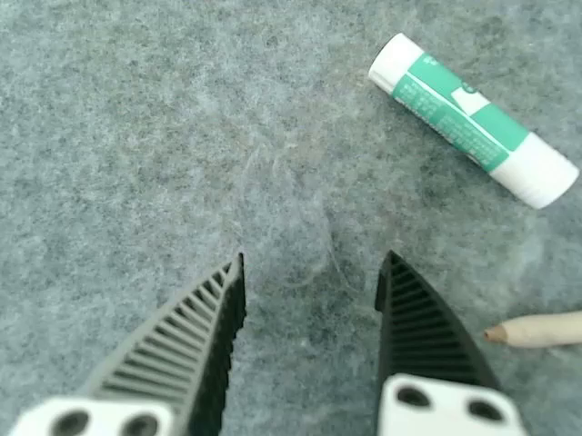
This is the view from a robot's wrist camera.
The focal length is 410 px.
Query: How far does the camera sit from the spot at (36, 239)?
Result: about 5.8 in
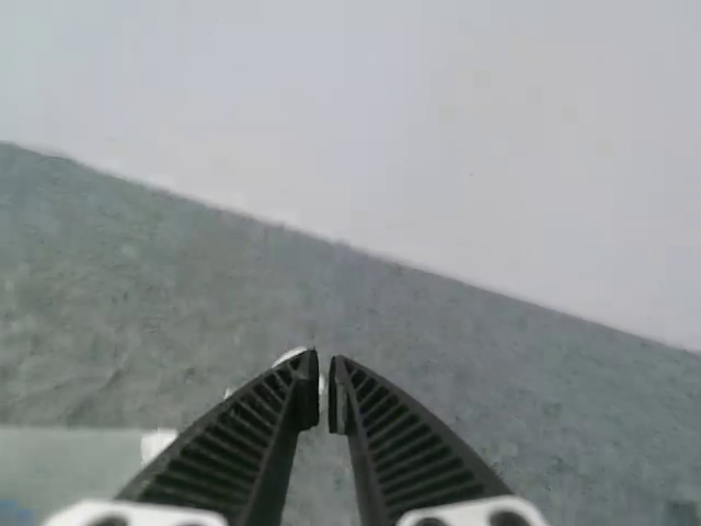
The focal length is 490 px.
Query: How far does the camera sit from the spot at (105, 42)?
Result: about 17.4 in
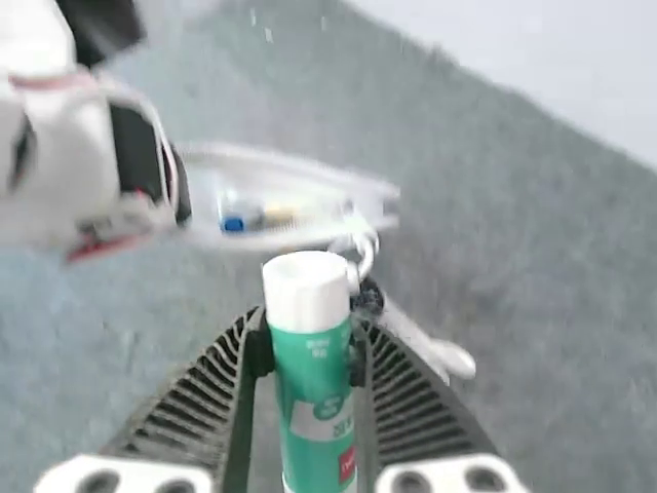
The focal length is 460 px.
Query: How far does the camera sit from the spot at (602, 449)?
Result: about 11.5 in
